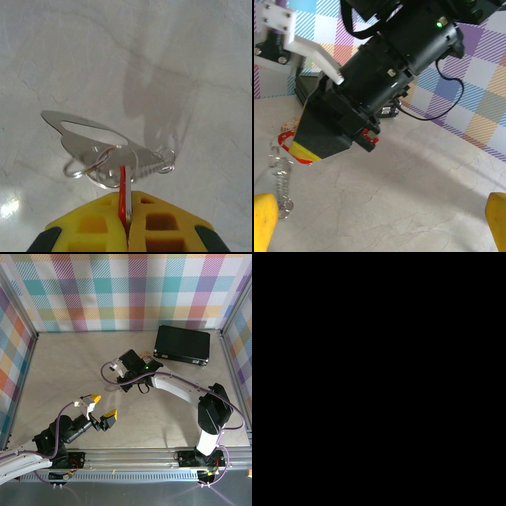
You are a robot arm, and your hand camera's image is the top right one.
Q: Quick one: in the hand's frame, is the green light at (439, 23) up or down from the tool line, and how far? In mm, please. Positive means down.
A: -75
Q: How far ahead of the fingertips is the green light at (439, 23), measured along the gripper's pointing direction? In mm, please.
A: 117
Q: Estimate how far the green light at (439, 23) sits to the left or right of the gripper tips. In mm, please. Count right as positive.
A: 48
